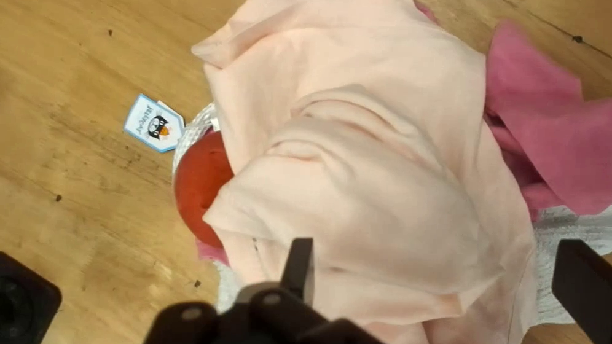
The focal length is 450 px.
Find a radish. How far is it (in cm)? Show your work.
Pixel: (200, 180)
Endpoints: (194, 234), (211, 131)
Size in the image = sqrt((211 - 194)^2 + (234 - 131)^2) = 104 px
Physical size: about 7.0 cm
Distance from the camera = focal length * physical size / size in the image = 450 * 7.0 / 104 = 30.3 cm
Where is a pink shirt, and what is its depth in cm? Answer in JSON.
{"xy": [564, 140], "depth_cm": 23.7}
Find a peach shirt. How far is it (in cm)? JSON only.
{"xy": [354, 195], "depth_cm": 20.3}
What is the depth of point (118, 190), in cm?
37.4
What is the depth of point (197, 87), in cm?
35.7
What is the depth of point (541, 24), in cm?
31.8
